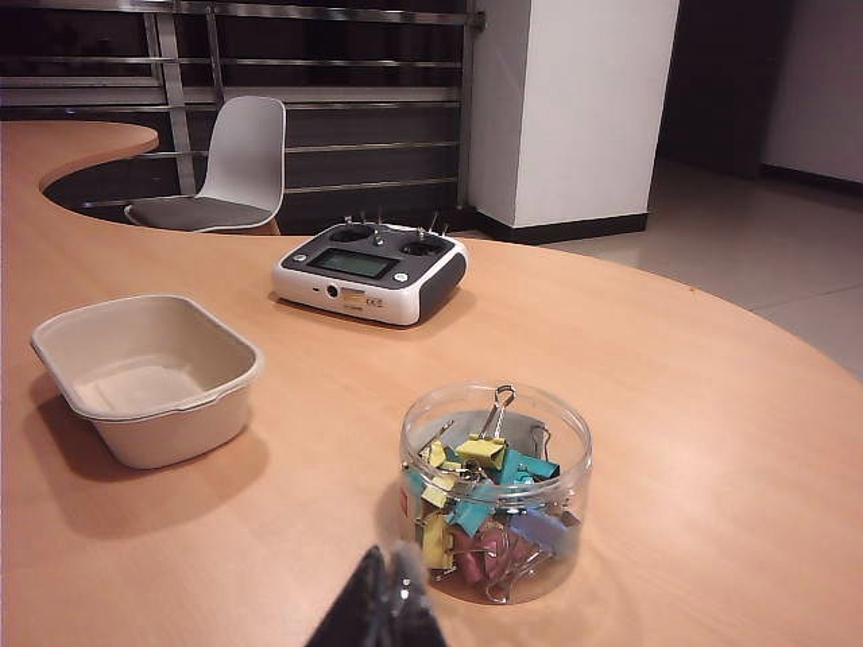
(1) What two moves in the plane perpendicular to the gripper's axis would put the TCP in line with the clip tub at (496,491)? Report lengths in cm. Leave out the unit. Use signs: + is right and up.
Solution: (+3.2, -12.8)
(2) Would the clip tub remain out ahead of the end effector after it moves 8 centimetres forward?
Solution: yep
